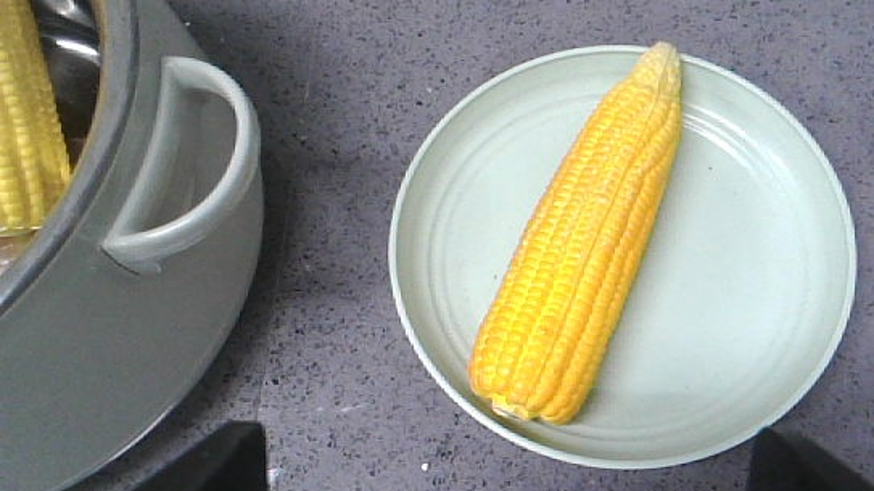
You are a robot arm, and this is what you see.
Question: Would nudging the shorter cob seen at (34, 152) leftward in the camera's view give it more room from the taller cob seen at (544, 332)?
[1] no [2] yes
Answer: 2

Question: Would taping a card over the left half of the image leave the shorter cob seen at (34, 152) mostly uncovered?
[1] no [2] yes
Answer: 1

